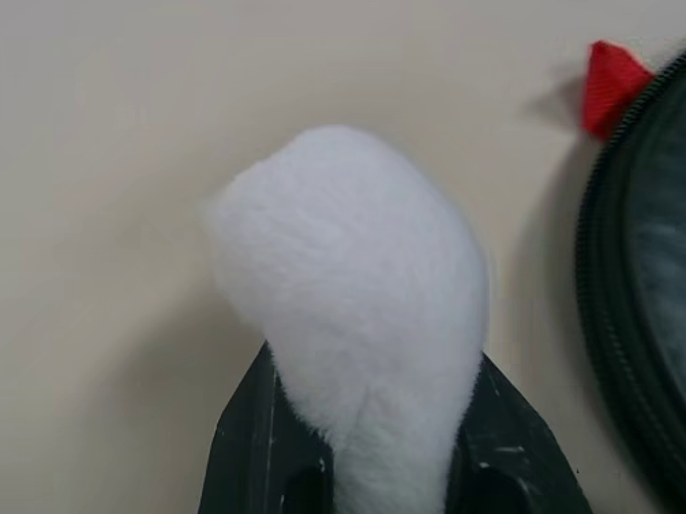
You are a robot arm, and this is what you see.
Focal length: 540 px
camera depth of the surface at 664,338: 10.9 cm.
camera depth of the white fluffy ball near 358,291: 6.3 cm.
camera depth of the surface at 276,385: 6.6 cm.
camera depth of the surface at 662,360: 10.8 cm.
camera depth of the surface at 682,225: 12.1 cm.
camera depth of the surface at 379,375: 6.3 cm.
